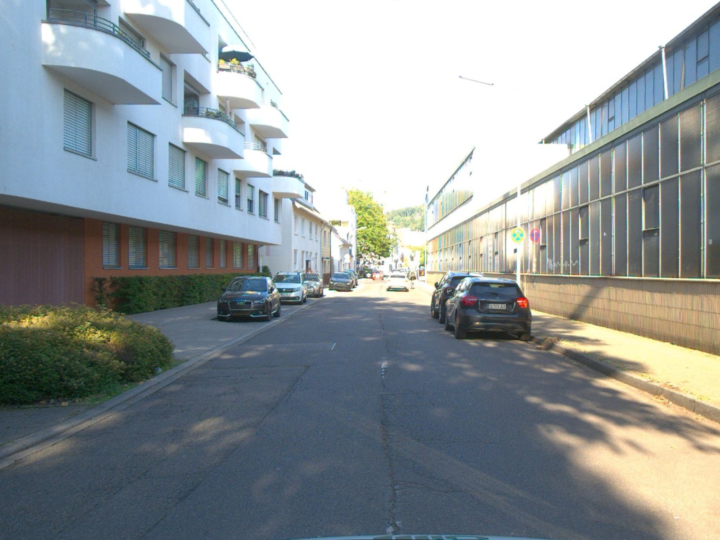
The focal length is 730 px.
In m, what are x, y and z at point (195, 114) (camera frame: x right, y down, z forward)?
(-7.41, -6.70, 33.13)

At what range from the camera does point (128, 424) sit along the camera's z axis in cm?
788

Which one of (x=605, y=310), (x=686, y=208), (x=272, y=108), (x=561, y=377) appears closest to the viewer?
(x=561, y=377)

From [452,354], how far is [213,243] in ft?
89.5

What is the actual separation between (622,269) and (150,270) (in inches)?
761

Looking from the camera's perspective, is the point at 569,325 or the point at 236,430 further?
the point at 569,325

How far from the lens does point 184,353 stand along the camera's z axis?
14218mm

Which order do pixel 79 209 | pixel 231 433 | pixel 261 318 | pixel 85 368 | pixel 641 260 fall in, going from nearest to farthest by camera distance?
pixel 231 433 < pixel 85 368 < pixel 641 260 < pixel 79 209 < pixel 261 318

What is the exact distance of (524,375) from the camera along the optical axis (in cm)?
1102

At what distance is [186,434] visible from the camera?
7214 millimetres

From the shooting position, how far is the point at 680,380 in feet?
31.9

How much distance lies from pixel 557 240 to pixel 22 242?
1592 cm

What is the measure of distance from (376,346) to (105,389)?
20.4ft

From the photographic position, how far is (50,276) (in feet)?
71.2

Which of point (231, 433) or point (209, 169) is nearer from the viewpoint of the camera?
point (231, 433)

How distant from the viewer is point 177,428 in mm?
7621

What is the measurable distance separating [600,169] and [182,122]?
1694 cm

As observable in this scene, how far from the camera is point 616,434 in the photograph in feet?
22.7

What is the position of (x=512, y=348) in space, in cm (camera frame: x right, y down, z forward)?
(323, 157, 1527)

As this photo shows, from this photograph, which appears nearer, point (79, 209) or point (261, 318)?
point (79, 209)

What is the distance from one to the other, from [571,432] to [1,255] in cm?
1674

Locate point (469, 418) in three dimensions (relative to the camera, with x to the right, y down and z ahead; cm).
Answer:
(117, 150, 770)

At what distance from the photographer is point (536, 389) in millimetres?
9796
